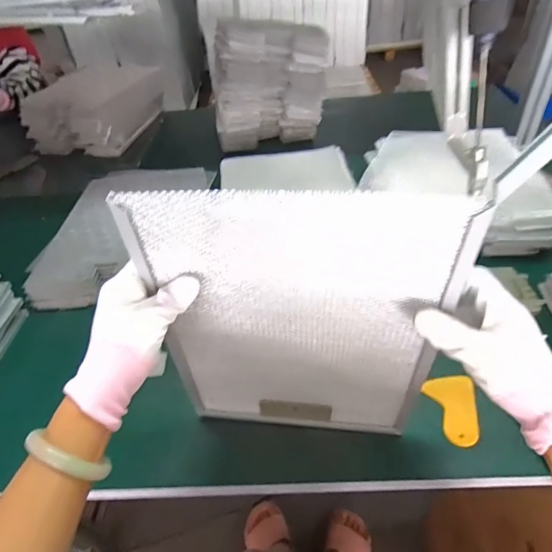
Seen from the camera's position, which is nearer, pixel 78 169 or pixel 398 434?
pixel 398 434

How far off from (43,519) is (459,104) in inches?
18.46

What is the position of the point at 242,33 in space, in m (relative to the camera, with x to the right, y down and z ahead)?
(-0.078, -0.566, 0.962)

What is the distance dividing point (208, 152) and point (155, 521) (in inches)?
45.47

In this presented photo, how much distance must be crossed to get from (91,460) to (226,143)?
90.5 centimetres

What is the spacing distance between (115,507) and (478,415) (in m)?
1.209

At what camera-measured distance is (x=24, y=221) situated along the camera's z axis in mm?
1027

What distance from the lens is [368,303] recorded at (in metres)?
0.344

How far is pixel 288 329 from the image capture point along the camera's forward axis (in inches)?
14.89

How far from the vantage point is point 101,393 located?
12.01 inches

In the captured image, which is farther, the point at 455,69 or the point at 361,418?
the point at 361,418

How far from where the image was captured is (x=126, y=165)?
3.561 ft

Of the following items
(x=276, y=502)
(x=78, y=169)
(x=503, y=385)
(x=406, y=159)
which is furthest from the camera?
(x=78, y=169)

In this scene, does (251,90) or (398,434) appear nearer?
(398,434)

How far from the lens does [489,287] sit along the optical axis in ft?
1.038

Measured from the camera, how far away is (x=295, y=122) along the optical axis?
110.2cm

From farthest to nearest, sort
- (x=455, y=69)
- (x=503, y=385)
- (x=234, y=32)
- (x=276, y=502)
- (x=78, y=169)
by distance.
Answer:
1. (x=78, y=169)
2. (x=276, y=502)
3. (x=234, y=32)
4. (x=455, y=69)
5. (x=503, y=385)

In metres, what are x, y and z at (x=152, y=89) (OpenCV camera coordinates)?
(-0.361, -0.548, 1.207)

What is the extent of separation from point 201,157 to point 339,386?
0.918 meters

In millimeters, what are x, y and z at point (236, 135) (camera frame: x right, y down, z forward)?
(-104, -368, 1081)

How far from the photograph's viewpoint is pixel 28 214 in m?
1.052

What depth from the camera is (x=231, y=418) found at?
0.517 m

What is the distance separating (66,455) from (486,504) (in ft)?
2.376
